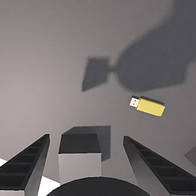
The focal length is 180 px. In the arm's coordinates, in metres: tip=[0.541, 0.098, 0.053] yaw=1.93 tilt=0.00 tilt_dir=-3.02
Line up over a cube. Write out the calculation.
Cube: pixel (78, 157)
Spot straight below the gripper: (82, 107)
Gap right in the picture ≈ -0.005 m
Gap up in the picture ≈ -0.050 m
Picture right, in the arm's axes = (cos(yaw), sin(yaw)) = (cos(1.93), sin(1.93)) = (-0.352, 0.936)
Picture up, in the arm's axes = (-sin(yaw), cos(yaw)) = (-0.936, -0.352)
Move = gap right × picture right + gap up × picture up = -0.005 × (-0.352, 0.936) + (-0.050) × (-0.936, -0.352) = (0.049, 0.013) m
Goal = tip + move = (0.541, 0.098) + (0.049, 0.013) = (0.590, 0.111) m
Length of the move = √(0.049² + 0.013²) = 0.051 m
Lined up to begin with (within 0.02 m)? 0.051 ≥ 0.02, so no
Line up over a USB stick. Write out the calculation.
USB stick: pixel (147, 106)
Spot straight below the gripper: (82, 107)
Gap right in the picture ≈ 0.095 m
Gap up in the picture ≈ 0.007 m
Picture right, in the arm's axes = (cos(yaw), sin(yaw)) = (cos(1.93), sin(1.93)) = (-0.352, 0.936)
Picture up, in the arm's axes = (-sin(yaw), cos(yaw)) = (-0.936, -0.352)
Move = gap right × picture right + gap up × picture up = 0.095 × (-0.352, 0.936) + 0.007 × (-0.936, -0.352) = (-0.040, 0.086) m
Goal = tip + move = (0.541, 0.098) + (-0.040, 0.086) = (0.501, 0.184) m
Length of the move = √((-0.040)² + 0.086²) = 0.095 m
Lined up to begin with (within 0.02 m)? 0.095 ≥ 0.02, so no
